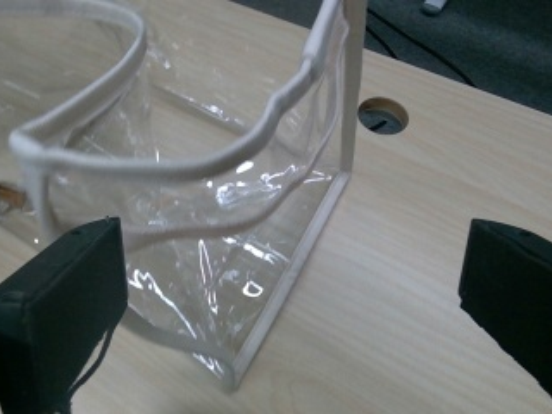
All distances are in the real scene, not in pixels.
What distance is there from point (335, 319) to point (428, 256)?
0.09m

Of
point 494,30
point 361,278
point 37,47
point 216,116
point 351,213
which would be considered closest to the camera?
point 361,278

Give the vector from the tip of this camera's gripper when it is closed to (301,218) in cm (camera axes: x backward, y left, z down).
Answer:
(-20.0, -1.7, 0.3)

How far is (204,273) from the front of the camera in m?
0.29

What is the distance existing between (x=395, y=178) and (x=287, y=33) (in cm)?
21.5

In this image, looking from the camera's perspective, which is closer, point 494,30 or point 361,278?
point 361,278

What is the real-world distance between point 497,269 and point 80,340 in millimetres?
86

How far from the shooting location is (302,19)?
148.8 centimetres

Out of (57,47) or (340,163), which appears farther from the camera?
(57,47)

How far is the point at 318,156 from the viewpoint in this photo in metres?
0.34

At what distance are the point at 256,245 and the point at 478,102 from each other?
27.2 centimetres

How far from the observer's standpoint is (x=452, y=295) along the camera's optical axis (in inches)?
11.29

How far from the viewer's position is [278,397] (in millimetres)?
248

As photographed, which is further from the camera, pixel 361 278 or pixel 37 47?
pixel 37 47

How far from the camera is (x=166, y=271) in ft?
0.94

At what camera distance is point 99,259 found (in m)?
0.07

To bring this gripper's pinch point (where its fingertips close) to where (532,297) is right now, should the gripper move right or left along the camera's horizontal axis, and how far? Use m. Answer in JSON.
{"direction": "right", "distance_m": 0.046}

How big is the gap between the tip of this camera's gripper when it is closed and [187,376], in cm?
18.7

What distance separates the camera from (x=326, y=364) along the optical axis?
25.9 cm

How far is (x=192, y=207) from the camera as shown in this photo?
313 mm

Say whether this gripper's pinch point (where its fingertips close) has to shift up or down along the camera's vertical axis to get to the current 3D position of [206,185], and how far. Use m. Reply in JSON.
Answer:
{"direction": "up", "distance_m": 0.025}

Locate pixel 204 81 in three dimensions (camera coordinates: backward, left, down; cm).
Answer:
(-38.4, 7.4, -12.9)

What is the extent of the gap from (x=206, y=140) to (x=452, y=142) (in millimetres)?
231

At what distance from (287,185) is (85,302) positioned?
265mm

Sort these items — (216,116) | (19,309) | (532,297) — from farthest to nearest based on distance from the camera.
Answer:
(216,116)
(532,297)
(19,309)

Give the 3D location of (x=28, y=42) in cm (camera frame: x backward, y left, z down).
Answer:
(-40.2, 27.6, -18.4)

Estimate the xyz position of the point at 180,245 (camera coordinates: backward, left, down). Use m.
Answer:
(-0.296, 0.077, 0.031)
